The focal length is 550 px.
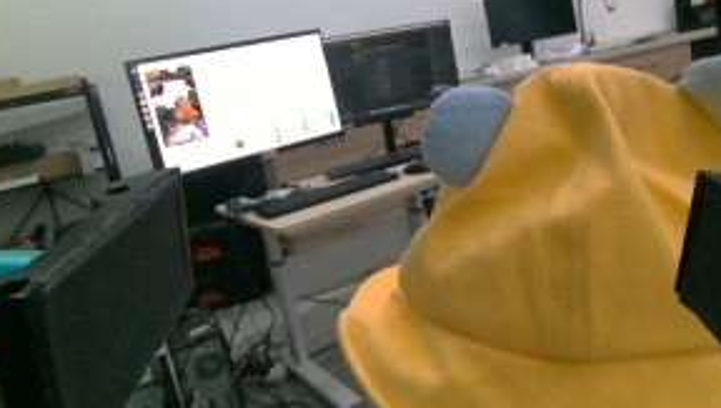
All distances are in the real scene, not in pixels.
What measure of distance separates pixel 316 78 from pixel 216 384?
0.975 meters

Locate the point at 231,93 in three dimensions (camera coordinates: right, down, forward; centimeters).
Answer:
(-39.1, -33.6, 165.0)

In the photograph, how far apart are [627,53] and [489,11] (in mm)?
820

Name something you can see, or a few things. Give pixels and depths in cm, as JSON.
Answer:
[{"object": "hat", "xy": [589, 281], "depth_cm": 17.4}]

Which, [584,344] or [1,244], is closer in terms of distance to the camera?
[584,344]

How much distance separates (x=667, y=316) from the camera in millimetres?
169

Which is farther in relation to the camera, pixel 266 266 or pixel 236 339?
pixel 266 266

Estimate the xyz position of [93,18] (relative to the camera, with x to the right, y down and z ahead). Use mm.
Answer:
(-1350, -941, 2736)

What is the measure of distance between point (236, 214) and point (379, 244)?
54.3cm

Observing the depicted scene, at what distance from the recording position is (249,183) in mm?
2247

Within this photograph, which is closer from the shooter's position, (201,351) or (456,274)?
(456,274)

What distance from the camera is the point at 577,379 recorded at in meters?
0.175

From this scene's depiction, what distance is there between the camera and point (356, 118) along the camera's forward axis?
1.900 meters

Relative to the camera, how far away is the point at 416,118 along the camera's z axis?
2.654 metres

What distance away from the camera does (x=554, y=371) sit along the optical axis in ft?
0.587

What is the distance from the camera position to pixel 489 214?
20.5cm

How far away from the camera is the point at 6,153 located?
103.97 inches

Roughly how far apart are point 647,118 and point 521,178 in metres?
0.062
